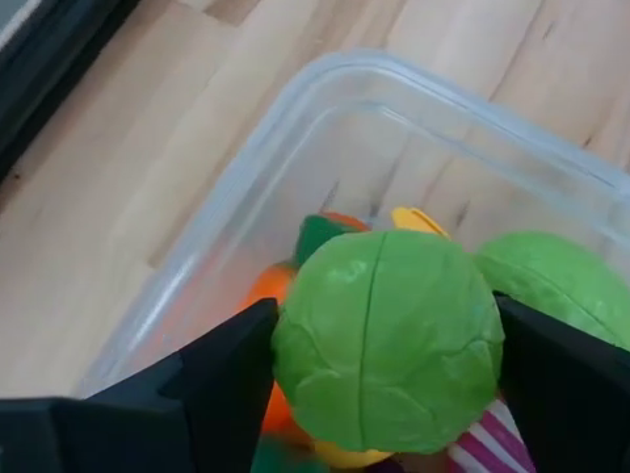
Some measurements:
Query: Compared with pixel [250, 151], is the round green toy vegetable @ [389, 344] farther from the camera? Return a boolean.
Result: false
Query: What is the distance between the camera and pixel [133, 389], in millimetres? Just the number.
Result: 63
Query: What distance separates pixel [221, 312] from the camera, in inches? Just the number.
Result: 6.9
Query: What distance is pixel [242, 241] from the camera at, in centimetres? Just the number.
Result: 18.1
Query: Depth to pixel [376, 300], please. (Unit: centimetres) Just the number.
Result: 8.0
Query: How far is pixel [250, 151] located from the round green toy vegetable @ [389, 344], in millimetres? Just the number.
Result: 66
